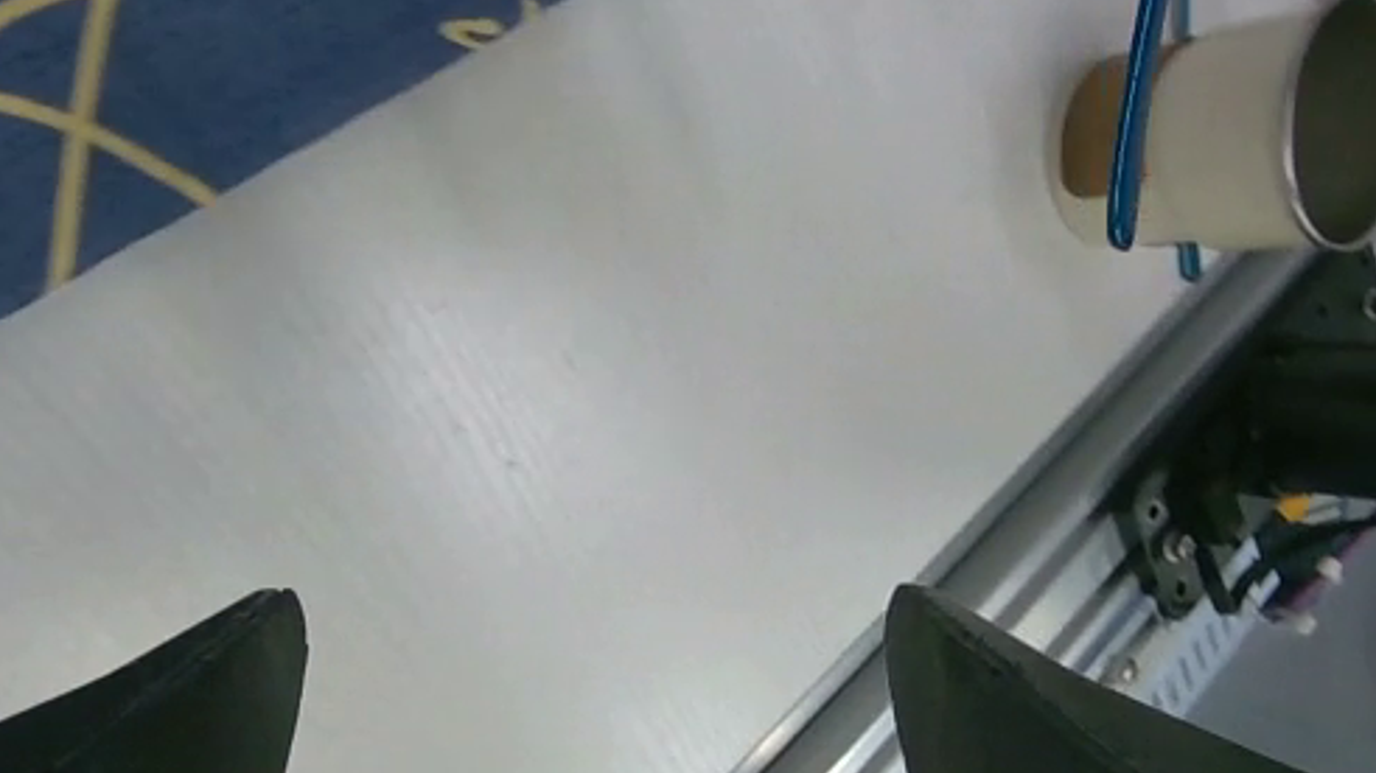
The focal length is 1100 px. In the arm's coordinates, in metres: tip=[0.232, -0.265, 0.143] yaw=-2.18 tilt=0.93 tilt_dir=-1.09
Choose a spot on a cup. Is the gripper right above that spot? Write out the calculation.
Cup: pixel (1282, 119)
Spot straight below the gripper: (309, 523)
Gap right in the image ≈ 0.258 m
Gap up in the image ≈ 0.108 m
Image right, in the arm's axes = (cos(yaw), sin(yaw)) = (cos(-2.18), sin(-2.18)) = (-0.572, -0.820)
Image up, in the arm's axes = (-sin(yaw), cos(yaw)) = (0.820, -0.572)
Move = gap right × image right + gap up × image up = 0.258 × (-0.572, -0.820) + 0.108 × (0.820, -0.572) = (-0.059, -0.273) m
New position = tip + move = (0.232, -0.265) + (-0.059, -0.273) = (0.173, -0.538) m
Length of the move = √((-0.059)² + (-0.273)²) = 0.279 m
Lined up (within 0.02 m)? 0.279 ≥ 0.02, so no
